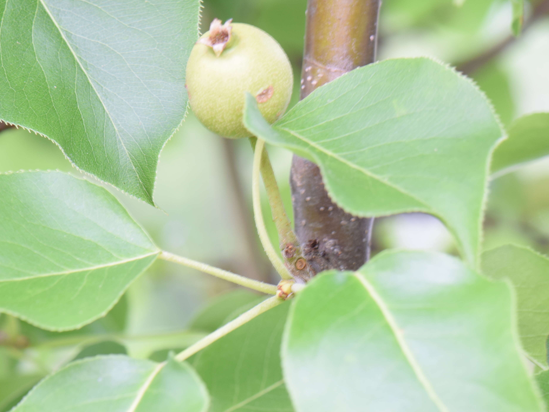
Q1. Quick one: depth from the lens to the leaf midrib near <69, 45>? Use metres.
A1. 0.264 metres.

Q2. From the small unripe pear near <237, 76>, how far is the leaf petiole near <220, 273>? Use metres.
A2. 0.048 metres.

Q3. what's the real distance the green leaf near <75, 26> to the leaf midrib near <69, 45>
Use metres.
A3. 0.005 metres.

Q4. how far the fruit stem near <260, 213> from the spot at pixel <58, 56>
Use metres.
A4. 0.065 metres.

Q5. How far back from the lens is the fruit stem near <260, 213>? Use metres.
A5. 0.262 metres.

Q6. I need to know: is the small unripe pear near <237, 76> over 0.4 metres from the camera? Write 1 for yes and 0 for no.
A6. 0

